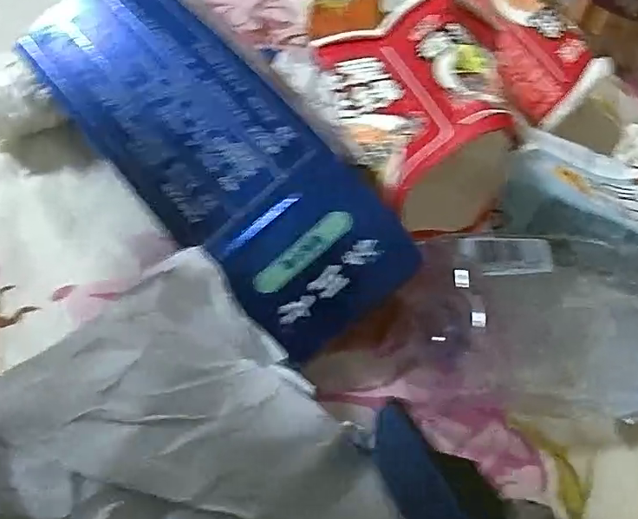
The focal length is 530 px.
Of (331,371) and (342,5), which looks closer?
(331,371)

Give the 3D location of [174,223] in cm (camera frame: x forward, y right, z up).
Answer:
(14.9, -4.1, 1.0)

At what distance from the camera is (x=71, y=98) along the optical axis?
0.499 ft

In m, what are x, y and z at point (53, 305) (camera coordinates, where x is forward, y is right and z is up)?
(0.158, -0.086, -0.015)

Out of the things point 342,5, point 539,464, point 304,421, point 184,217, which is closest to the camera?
point 304,421

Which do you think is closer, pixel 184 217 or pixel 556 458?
pixel 184 217

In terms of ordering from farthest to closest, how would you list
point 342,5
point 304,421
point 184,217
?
point 342,5, point 184,217, point 304,421

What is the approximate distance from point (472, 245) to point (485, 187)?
25 mm

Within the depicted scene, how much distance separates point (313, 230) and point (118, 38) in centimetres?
8.9

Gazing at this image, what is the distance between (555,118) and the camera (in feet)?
0.790

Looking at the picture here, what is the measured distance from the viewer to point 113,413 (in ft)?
0.346

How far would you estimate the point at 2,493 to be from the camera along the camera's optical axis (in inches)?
3.70

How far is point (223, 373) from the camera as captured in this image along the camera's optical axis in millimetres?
115

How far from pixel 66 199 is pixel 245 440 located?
0.120 m

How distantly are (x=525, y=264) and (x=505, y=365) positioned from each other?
4.3 centimetres

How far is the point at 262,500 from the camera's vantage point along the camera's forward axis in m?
0.108

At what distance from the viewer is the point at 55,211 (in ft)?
0.576

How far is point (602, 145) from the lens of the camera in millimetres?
263

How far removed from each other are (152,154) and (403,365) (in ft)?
0.351

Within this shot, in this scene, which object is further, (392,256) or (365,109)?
(365,109)

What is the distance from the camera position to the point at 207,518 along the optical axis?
10.5 cm

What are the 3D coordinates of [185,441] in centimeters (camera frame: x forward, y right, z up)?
(10.7, -2.7, -3.9)

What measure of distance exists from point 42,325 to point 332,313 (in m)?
0.092
